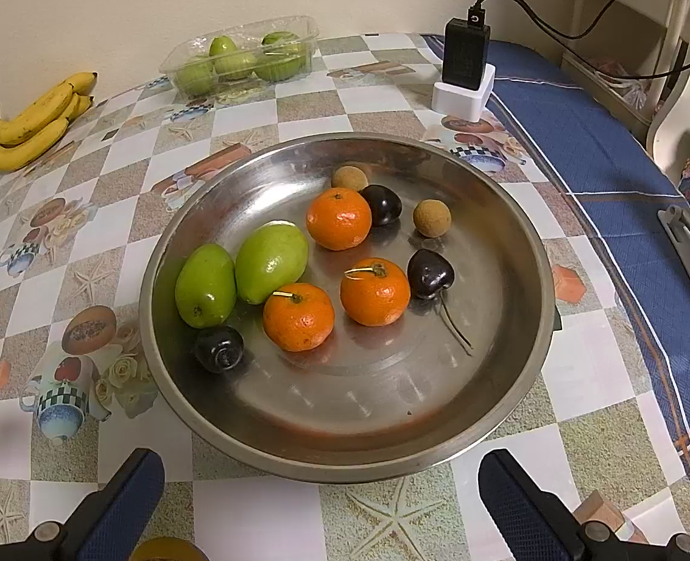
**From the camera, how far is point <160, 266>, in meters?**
0.21 m.

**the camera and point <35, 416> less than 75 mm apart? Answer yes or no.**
No.

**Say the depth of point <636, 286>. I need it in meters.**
0.22 m.

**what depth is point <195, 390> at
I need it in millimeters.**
171 mm.

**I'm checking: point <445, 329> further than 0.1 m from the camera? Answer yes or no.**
Yes.

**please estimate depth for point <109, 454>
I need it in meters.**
0.17 m.

